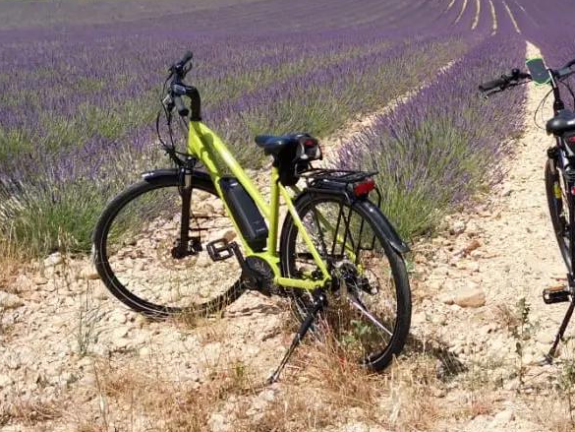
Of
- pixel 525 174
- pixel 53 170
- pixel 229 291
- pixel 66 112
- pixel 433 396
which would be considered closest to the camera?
pixel 433 396

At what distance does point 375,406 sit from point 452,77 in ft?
22.6

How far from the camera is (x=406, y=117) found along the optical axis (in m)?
5.61

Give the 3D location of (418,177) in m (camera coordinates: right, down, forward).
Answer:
(0.73, -0.21, 4.29)

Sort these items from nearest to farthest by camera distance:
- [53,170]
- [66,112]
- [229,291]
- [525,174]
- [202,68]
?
[229,291] → [53,170] → [525,174] → [66,112] → [202,68]

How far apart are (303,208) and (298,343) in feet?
1.60

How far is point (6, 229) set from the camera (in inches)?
157

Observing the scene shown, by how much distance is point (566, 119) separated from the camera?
2.50m

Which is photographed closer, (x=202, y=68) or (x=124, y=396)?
(x=124, y=396)

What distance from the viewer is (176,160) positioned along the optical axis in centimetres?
319

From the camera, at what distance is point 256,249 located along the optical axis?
3.00 metres

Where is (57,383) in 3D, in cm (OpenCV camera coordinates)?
(-75, 56, 286)

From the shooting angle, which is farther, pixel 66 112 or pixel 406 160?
pixel 66 112

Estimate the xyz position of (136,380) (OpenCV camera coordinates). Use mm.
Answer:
(-483, 539, 2761)

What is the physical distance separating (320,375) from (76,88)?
20.4 ft

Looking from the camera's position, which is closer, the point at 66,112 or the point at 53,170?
the point at 53,170

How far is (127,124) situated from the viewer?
6.30 metres

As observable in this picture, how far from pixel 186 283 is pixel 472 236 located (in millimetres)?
1558

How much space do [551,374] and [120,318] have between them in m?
1.76

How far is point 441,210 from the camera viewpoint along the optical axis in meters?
4.20

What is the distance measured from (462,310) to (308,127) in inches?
144

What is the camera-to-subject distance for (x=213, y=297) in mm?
3397

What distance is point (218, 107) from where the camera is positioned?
703 centimetres
